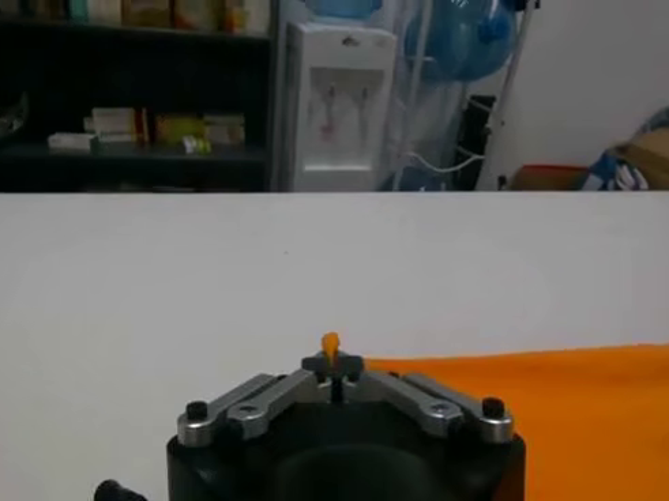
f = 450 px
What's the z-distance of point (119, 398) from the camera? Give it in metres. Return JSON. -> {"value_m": 0.233}
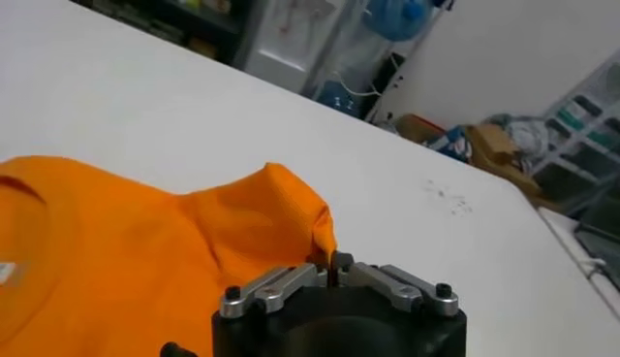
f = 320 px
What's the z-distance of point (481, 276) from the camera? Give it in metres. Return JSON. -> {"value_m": 0.473}
